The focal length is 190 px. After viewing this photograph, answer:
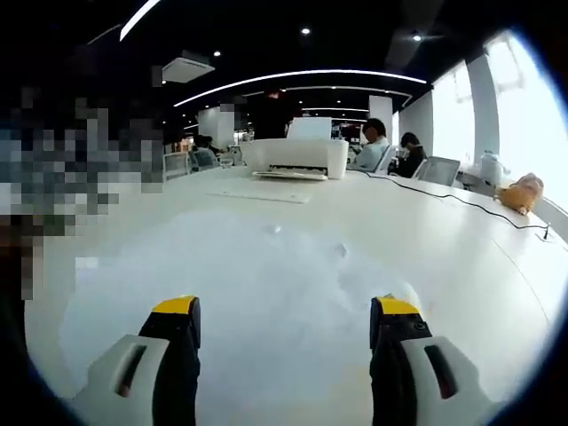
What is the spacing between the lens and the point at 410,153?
1875 mm

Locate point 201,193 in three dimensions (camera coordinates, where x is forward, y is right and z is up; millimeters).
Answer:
(499, -239, 63)

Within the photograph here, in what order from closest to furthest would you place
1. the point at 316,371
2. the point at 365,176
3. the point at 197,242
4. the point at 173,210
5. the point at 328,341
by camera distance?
the point at 316,371 < the point at 328,341 < the point at 197,242 < the point at 173,210 < the point at 365,176

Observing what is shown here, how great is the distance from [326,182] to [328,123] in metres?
0.44

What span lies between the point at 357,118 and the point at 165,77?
527.3cm

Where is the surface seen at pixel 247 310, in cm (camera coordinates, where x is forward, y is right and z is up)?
(13.7, -3.1, -7.7)

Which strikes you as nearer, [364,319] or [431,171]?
[364,319]

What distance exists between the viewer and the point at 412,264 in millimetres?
181

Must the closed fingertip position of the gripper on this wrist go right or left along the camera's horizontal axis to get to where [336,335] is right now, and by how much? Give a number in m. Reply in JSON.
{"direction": "right", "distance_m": 0.026}

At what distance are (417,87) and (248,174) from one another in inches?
203.91

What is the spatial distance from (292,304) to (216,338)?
6.8 centimetres

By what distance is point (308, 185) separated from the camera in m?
0.57

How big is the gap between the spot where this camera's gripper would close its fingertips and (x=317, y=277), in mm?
53

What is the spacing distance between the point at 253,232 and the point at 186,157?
123.90 inches

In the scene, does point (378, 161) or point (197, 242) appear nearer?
point (197, 242)

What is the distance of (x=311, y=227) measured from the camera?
28.7 cm

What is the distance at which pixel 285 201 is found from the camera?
0.41 metres

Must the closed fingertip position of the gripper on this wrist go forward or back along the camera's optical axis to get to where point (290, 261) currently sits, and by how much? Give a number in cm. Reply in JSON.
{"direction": "forward", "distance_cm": 7.6}

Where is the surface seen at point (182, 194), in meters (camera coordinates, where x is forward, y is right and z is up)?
(0.503, -0.310, 0.064)

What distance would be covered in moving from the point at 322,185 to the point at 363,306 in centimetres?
46.6

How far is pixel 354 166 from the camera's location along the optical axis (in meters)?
1.67

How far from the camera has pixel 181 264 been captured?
192 mm

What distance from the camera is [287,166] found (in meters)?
0.73

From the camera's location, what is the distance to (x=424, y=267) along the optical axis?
0.17 metres

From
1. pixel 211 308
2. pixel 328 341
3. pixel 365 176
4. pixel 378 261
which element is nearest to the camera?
pixel 328 341

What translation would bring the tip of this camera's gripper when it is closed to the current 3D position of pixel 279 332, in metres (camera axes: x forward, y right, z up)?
(-0.011, -0.015, -0.029)

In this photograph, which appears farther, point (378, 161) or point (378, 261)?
point (378, 161)
